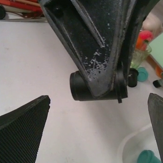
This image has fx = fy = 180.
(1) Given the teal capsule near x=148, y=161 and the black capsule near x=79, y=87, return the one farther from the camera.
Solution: teal capsule
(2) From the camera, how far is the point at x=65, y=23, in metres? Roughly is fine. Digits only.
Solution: 0.14
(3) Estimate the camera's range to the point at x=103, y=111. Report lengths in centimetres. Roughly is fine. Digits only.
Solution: 37
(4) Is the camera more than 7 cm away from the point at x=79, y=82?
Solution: yes
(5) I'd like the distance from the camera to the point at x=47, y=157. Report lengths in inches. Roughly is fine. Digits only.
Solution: 11
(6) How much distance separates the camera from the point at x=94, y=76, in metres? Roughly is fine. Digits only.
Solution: 0.13
